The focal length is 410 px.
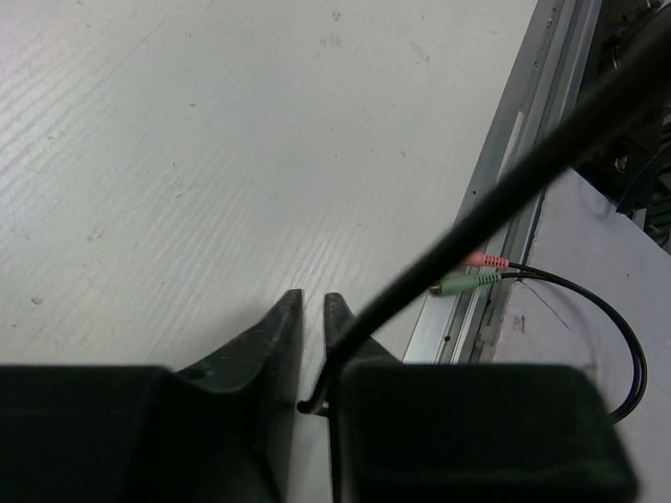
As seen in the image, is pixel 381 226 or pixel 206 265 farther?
pixel 381 226

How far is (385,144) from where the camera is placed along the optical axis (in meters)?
0.207

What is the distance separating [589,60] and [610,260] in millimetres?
152

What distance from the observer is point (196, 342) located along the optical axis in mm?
152

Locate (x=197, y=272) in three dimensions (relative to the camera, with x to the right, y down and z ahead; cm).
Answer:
(-5.0, 0.7, 15.8)

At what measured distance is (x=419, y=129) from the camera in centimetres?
21.8

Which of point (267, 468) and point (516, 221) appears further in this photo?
point (516, 221)

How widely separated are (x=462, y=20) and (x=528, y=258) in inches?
6.00

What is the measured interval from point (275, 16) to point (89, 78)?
9.2 centimetres

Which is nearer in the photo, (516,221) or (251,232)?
(251,232)

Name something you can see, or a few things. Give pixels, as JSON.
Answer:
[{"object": "metal rail", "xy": [514, 153]}]

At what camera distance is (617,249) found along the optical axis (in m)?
0.256

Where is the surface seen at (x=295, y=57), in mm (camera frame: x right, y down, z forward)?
(-16, -96, 199)

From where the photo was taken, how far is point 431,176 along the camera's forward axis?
214mm

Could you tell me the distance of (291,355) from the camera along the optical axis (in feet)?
0.414

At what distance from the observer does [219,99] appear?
17.9cm

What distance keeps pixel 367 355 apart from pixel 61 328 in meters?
0.110

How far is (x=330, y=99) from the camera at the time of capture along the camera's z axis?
201mm
